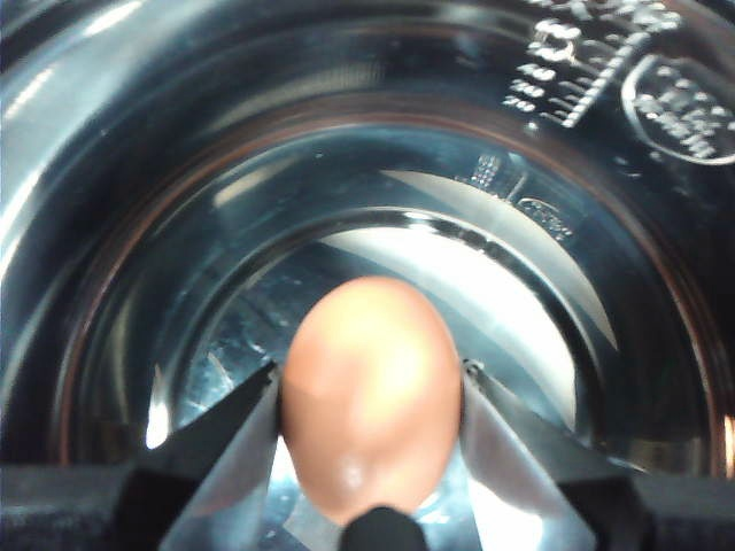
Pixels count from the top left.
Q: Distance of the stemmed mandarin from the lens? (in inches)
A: Not found
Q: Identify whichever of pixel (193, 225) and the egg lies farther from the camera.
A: pixel (193, 225)
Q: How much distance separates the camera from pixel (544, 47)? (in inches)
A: 4.3
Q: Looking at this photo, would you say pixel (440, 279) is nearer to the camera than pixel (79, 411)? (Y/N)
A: N
